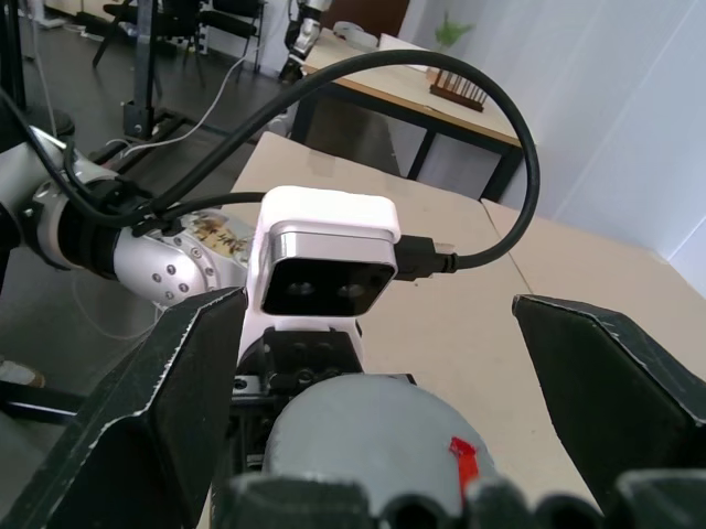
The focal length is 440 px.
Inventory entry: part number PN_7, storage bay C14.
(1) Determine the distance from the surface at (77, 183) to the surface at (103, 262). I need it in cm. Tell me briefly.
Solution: 4.7 cm
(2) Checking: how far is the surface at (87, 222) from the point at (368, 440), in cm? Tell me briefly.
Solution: Approximately 21.9 cm.
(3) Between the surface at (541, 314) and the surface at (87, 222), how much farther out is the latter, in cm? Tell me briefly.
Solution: 14.7 cm behind.
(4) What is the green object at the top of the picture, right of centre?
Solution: A plant
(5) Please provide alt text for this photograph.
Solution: A view from a robotic gripper shows a white device with a black cable above pale tabletops in a workspace.
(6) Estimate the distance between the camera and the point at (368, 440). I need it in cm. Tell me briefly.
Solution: It's 9.2 cm away.
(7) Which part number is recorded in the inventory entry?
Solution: PN_7
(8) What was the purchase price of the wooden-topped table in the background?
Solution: The photo cannot show that.
